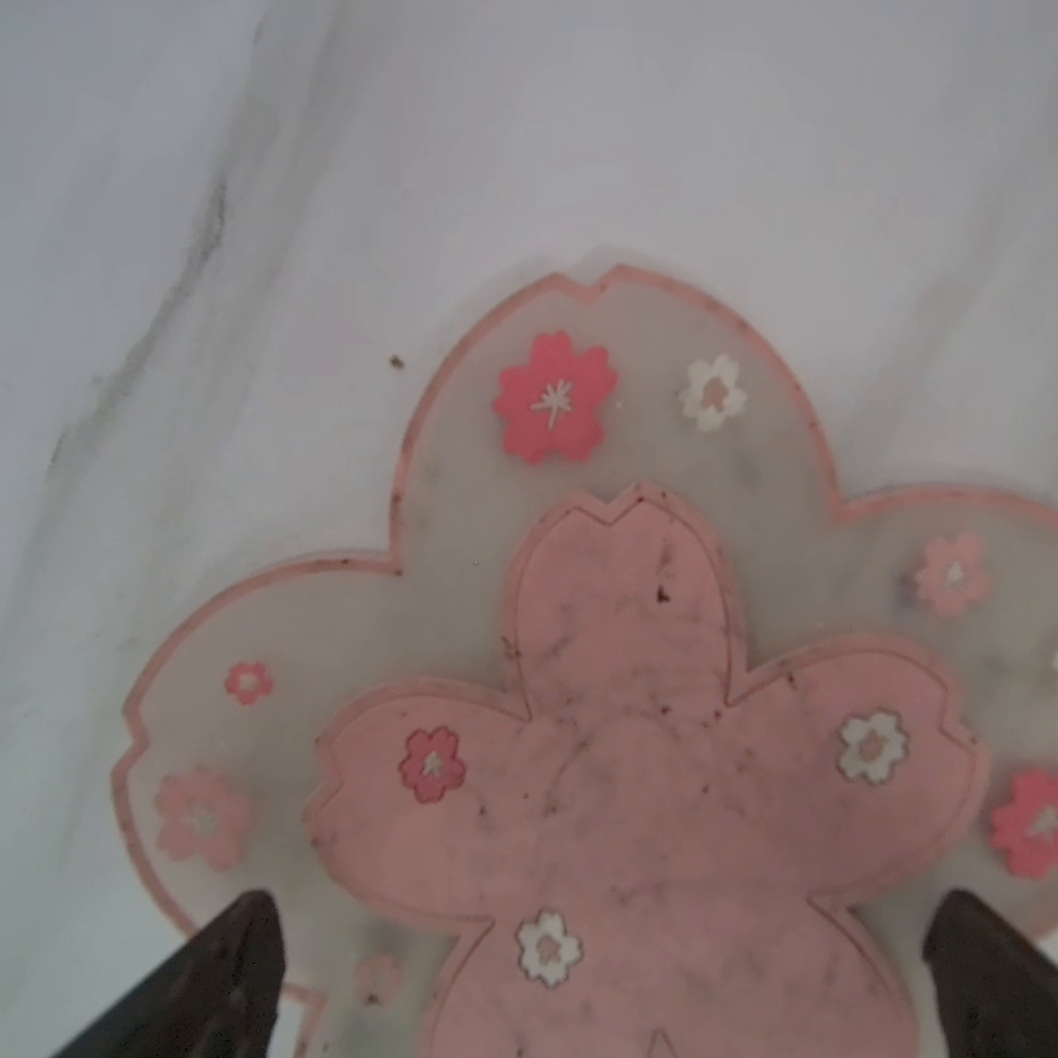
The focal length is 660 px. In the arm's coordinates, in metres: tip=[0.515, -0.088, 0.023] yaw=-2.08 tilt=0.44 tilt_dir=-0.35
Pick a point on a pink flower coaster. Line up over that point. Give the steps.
Pink flower coaster: pixel (677, 703)
Where the gripper would land: (593, 904)
Offset right in the image ~ 0.013 m
Offset up in the image ~ 0.029 m
Image right, in the arm's axes = (cos(yaw), sin(yaw)) = (cos(-2.08), sin(-2.08)) = (-0.487, -0.873)
Image up, in the arm's axes = (-sin(yaw), cos(yaw)) = (0.873, -0.487)
Move = offset right * image right + offset up * image up = 0.013 * (-0.487, -0.873) + 0.029 * (0.873, -0.487) = (0.019, -0.025) m
Target = tip + move = (0.515, -0.088) + (0.019, -0.025) = (0.534, -0.113) m
Length of the move = sqrt(0.019**2 + (-0.025)**2) = 0.031 m
Already lined up (within 0.02 m)? 0.031 >= 0.02, so no
